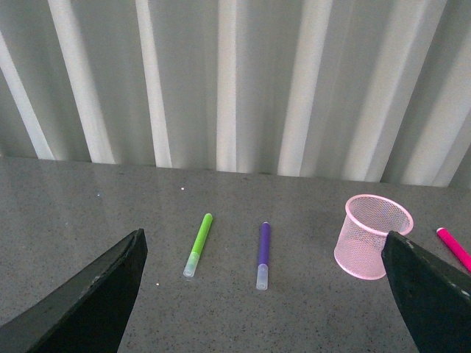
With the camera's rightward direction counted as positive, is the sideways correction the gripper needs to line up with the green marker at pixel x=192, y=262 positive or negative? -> negative
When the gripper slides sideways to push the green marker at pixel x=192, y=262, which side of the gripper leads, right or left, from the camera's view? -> left
